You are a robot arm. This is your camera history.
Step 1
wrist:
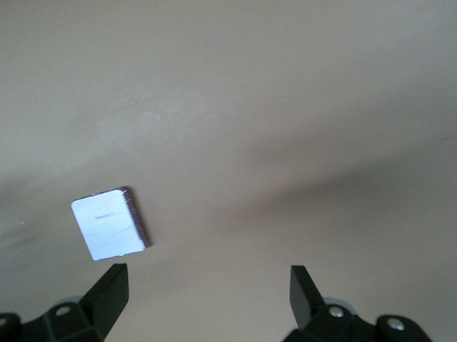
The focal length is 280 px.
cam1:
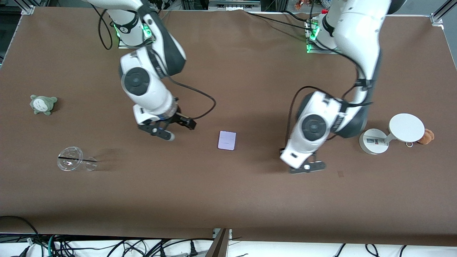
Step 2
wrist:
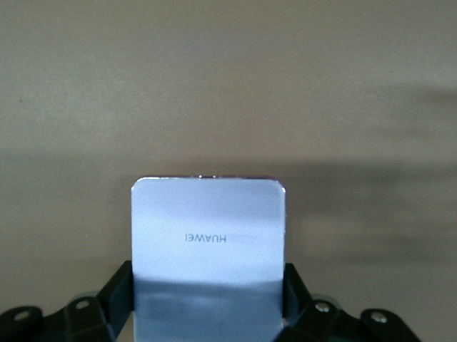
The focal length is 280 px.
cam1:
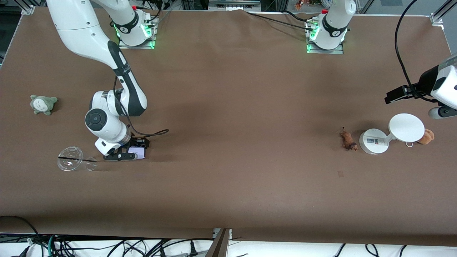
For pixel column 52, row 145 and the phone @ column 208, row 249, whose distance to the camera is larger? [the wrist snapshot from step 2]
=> pixel column 52, row 145
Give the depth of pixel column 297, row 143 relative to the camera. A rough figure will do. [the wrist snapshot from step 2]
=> 0.16 meters
